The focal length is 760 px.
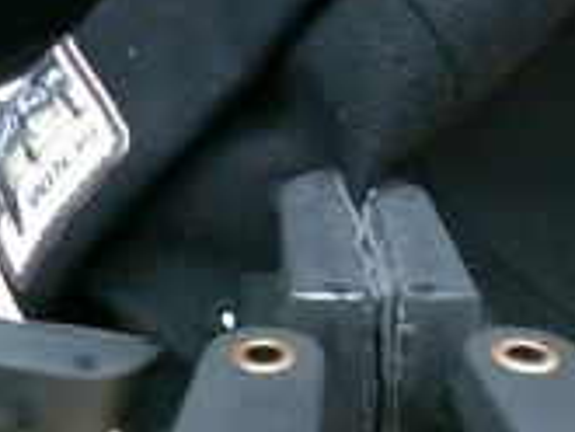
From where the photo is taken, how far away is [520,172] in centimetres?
12.8

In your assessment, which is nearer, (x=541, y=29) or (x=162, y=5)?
(x=541, y=29)

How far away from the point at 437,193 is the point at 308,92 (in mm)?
29

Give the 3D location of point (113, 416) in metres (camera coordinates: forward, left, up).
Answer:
(0.102, 0.023, -0.027)

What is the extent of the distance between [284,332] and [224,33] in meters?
0.07

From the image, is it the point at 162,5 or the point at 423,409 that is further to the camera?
the point at 162,5

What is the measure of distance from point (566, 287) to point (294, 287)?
80mm

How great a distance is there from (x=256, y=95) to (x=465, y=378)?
71 mm

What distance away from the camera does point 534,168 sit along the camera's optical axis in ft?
0.42

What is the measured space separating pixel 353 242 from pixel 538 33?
38 millimetres

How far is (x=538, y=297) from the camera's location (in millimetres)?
137

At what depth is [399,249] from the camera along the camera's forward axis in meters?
0.09

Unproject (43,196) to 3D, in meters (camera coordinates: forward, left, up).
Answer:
(0.137, 0.044, 0.004)

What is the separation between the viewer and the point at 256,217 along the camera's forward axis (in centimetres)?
12.8

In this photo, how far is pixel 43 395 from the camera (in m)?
0.10

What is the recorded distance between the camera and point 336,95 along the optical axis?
3.96 inches

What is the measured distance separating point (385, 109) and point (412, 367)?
0.03m

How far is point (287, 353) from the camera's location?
0.07m

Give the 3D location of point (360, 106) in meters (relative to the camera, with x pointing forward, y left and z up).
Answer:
(0.098, -0.010, 0.014)

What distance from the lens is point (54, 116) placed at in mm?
140
